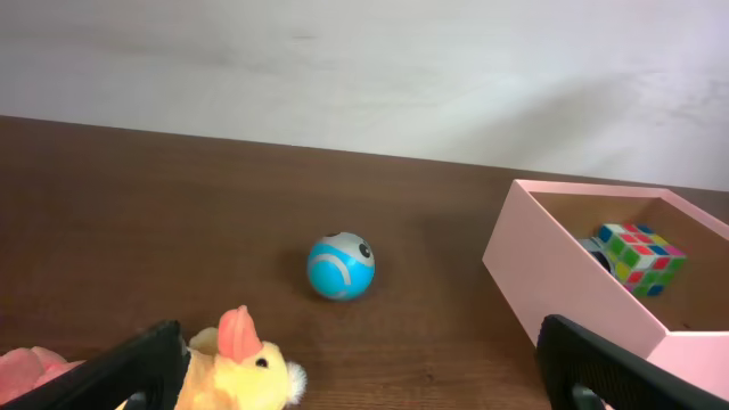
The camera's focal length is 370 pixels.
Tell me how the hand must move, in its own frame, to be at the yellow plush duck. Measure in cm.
6.9 centimeters left / 10.5 centimeters down / 7.2 centimeters forward
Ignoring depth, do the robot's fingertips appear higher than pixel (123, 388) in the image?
yes
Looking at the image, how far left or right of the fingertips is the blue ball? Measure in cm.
2.1 centimeters left
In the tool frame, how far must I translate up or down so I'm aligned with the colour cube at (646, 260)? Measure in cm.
13.5 centimeters down
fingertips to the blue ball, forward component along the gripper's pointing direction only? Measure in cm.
17.4 centimeters
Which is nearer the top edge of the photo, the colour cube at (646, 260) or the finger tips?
the colour cube at (646, 260)
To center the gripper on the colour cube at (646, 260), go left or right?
right
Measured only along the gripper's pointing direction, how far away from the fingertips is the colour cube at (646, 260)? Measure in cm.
23.0 centimeters
